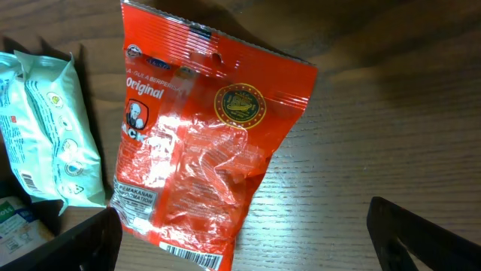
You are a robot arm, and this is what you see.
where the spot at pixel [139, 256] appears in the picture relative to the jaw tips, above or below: Below.
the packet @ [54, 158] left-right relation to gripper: Left.
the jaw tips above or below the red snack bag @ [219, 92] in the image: Below.
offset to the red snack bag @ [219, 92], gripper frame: Left by 1.1 cm, up by 3.6 cm, forward by 6.1 cm.
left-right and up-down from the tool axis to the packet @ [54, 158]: Left by 14.5 cm, down by 2.5 cm.
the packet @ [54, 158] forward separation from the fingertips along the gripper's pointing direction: 9.2 cm.
